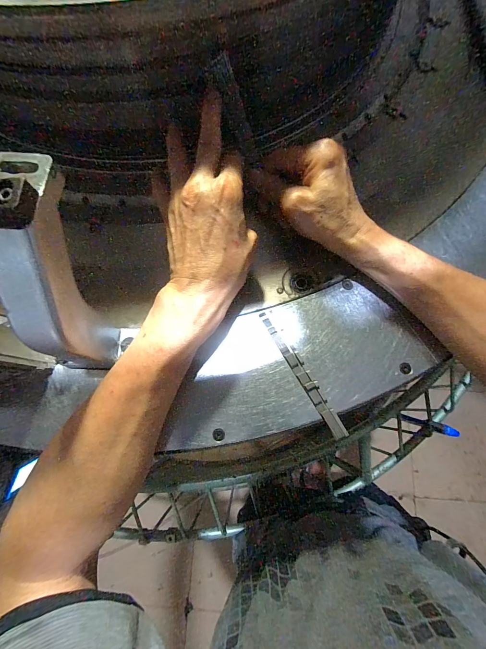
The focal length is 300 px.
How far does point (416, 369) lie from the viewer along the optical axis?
0.295 m

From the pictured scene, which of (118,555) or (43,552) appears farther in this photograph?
(118,555)

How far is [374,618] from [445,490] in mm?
1509

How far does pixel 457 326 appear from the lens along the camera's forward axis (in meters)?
0.262

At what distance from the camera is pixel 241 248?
0.245 metres

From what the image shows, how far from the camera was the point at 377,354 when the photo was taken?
29.5cm

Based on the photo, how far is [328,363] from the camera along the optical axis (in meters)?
0.293

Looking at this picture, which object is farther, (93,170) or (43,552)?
(93,170)

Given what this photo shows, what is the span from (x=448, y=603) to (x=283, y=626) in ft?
0.482

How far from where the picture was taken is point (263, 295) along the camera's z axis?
31.3 cm

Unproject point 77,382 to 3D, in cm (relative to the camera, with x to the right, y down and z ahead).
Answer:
(-16.2, 5.7, 29.0)

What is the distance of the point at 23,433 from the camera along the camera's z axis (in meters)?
0.283

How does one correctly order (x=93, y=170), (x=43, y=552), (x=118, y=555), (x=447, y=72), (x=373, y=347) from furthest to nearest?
(x=118, y=555), (x=447, y=72), (x=93, y=170), (x=373, y=347), (x=43, y=552)

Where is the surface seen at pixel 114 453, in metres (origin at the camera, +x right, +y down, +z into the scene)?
(-0.098, 0.097, 0.224)

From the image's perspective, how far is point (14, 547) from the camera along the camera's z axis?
21.0cm

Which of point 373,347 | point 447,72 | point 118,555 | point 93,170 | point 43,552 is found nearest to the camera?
point 43,552

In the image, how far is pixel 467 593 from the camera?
0.896 ft

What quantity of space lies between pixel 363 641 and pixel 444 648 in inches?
2.25

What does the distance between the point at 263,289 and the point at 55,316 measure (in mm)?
192

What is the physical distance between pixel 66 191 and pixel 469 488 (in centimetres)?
188.1

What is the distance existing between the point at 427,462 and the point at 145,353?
1.663 metres

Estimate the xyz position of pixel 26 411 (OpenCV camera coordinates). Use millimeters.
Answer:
(-208, 84, 284)

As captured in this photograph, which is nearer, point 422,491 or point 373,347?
point 373,347
